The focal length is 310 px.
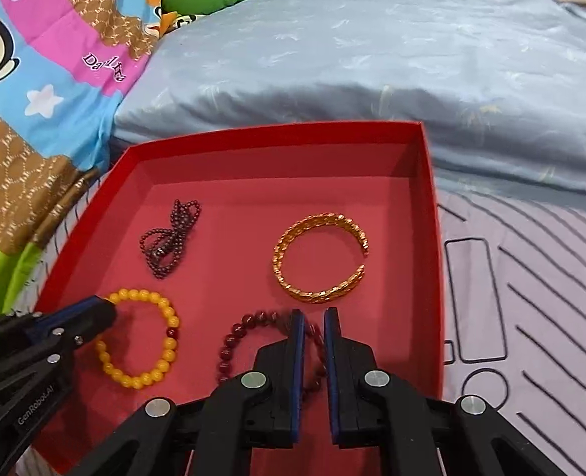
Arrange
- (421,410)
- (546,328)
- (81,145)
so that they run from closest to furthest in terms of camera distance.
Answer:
(421,410)
(546,328)
(81,145)

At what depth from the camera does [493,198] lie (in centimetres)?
18.4

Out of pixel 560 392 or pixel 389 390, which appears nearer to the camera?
pixel 389 390

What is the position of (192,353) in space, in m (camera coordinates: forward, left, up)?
(0.166, 0.059, -0.067)

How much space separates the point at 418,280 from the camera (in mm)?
160

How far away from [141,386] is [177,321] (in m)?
0.048

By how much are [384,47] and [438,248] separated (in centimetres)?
27.8

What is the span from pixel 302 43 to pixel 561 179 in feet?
1.092

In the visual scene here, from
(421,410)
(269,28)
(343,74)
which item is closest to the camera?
(421,410)

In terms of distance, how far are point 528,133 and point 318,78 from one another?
197 millimetres

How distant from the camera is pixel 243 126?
12.09 inches

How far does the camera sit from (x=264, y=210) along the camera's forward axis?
21.9 centimetres

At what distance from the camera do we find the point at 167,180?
260mm

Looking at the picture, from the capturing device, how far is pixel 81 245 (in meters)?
0.197

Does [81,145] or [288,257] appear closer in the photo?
[288,257]

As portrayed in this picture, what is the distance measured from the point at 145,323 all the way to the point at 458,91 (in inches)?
11.86

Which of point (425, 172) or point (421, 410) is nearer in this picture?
point (421, 410)

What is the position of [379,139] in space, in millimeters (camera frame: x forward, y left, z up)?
(189, -56, 64)

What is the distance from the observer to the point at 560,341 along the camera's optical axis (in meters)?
0.115

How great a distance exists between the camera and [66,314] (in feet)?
0.465

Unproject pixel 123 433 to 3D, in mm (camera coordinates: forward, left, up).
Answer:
(51, 39, -43)

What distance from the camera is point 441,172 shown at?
0.874 feet

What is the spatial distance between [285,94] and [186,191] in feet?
0.416
